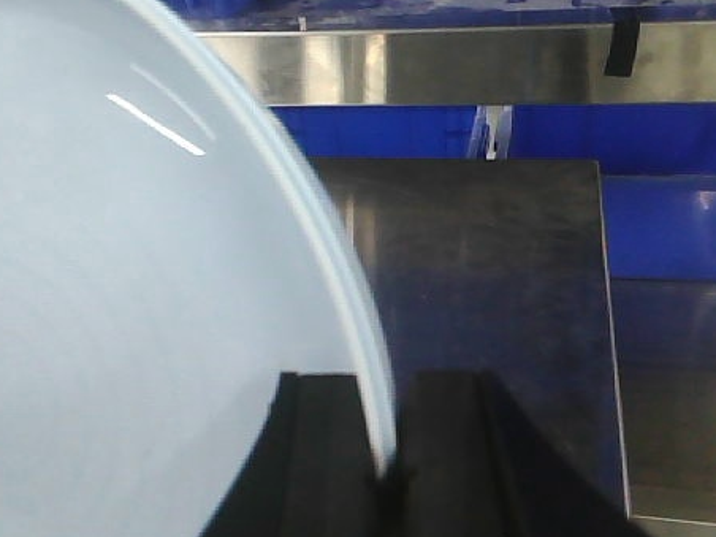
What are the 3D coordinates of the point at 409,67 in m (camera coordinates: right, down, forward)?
(0.037, -0.147, 0.563)

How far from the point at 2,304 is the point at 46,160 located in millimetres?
30

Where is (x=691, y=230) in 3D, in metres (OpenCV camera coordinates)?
(0.425, -0.049, 0.992)

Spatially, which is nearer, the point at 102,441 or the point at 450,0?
the point at 102,441

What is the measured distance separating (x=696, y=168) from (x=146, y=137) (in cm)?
111.4

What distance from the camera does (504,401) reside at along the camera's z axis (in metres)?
0.11

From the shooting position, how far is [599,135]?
1095 millimetres

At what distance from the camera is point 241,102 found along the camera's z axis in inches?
4.43

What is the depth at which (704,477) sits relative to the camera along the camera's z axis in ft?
2.70

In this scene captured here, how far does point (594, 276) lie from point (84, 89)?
36.8cm

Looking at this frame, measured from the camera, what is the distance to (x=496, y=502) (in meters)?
0.09

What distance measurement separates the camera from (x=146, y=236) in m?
0.14

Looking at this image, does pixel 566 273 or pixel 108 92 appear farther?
pixel 566 273

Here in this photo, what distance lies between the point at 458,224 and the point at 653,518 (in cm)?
46.2

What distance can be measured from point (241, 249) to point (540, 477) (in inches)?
2.61

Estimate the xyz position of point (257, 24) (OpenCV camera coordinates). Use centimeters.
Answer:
(-7.8, -18.9, 60.1)

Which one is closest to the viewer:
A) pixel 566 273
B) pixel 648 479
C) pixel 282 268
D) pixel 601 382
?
pixel 282 268

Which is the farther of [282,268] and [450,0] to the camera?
[450,0]

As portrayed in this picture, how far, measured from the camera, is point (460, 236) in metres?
0.51

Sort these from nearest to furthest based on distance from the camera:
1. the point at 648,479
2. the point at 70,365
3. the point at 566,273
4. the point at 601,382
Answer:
the point at 70,365
the point at 601,382
the point at 566,273
the point at 648,479

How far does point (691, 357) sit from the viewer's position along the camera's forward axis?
94.1cm

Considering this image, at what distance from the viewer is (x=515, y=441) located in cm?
9.6

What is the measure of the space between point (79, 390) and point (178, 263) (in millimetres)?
33
